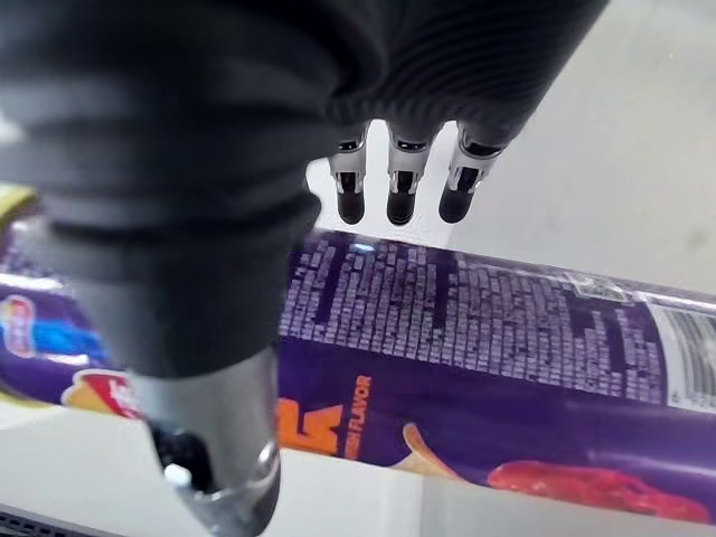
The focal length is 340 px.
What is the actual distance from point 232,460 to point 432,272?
81 millimetres

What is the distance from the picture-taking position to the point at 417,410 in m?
0.089

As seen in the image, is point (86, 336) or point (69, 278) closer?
point (69, 278)

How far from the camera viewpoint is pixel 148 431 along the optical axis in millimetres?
66

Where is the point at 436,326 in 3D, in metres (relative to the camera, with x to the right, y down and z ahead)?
(0.031, 0.016, 0.120)

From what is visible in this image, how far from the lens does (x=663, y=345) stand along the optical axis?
11.1cm

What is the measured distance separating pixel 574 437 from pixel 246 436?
0.266 feet

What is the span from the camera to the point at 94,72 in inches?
1.47

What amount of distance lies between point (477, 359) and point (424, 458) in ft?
0.103

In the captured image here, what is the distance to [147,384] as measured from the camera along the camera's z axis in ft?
0.198

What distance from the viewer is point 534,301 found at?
5.07 inches

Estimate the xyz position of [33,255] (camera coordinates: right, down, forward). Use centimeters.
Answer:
(-8.9, -0.7, 9.5)

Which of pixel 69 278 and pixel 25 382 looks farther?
pixel 25 382

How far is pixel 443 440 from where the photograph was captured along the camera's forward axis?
9.0 cm

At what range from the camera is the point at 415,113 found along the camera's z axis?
0.245 ft

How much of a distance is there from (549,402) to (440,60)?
0.083 meters

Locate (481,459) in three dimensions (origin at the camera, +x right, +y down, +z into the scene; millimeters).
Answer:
(36, 49, 93)

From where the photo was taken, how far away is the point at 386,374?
92mm

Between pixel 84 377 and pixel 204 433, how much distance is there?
67 mm

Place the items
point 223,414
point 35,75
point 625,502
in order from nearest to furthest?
point 35,75 < point 223,414 < point 625,502

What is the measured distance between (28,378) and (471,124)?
15.0cm

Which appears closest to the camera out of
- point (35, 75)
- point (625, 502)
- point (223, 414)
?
point (35, 75)

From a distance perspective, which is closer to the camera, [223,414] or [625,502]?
[223,414]
